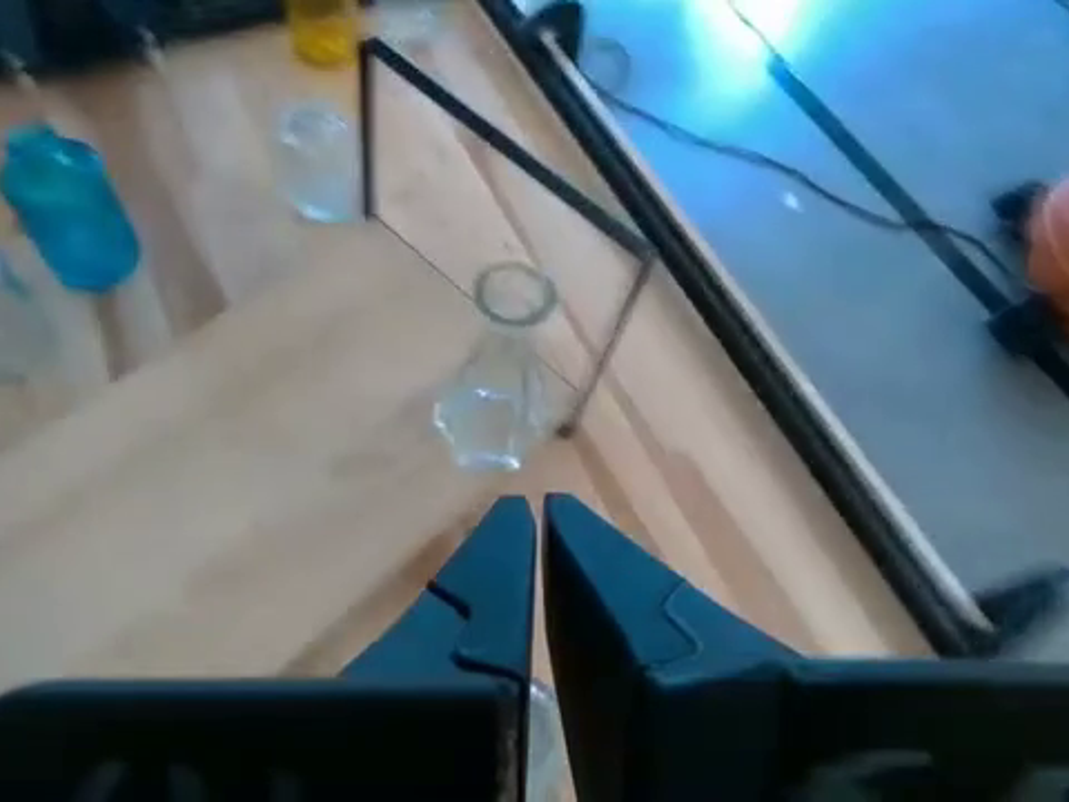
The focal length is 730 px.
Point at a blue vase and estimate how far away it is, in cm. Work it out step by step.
Position in the image: (56, 188)
Opposite edges: (27, 231), (108, 180)
Size in pixels = sqrt((108 - 27)**2 + (231 - 180)**2) = 96 px
Actual size ~ 6.0 cm
Distance from the camera = focal length * actual size / size in pixels = 730 * 6.0 / 96 = 45.6 cm
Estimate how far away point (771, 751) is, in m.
0.040
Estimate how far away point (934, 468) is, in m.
1.474
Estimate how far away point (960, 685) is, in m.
0.035
